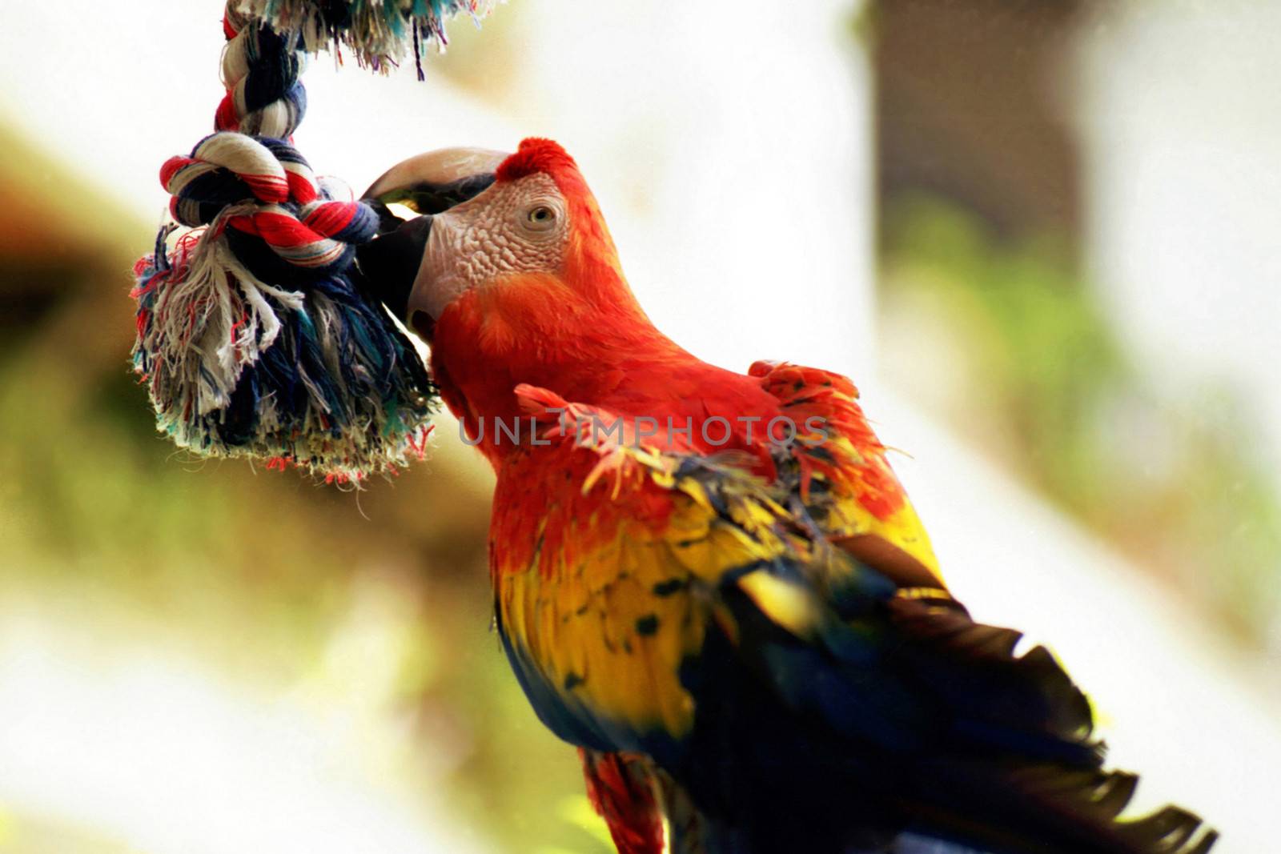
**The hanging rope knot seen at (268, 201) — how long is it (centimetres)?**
9.5 cm

